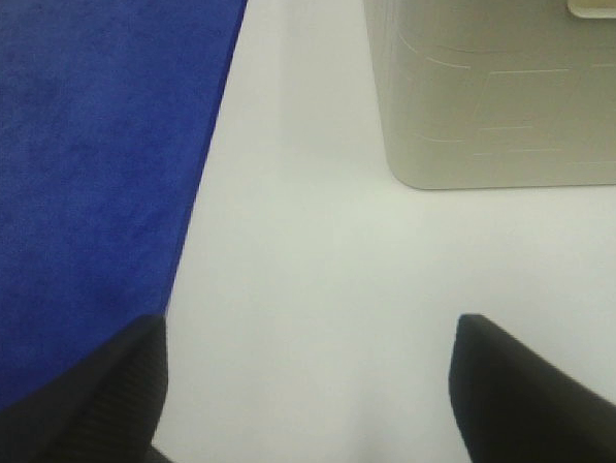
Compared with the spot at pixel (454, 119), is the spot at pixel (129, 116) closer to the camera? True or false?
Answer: false
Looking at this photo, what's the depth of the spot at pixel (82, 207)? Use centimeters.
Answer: 40.7 cm
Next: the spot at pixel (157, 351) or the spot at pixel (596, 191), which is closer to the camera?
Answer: the spot at pixel (157, 351)
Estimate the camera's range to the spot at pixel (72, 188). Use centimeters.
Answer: 41.6 cm
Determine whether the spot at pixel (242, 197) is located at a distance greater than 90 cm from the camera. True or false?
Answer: false
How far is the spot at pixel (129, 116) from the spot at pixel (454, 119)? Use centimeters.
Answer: 28.3 cm
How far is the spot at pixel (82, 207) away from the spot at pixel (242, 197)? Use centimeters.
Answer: 12.5 cm
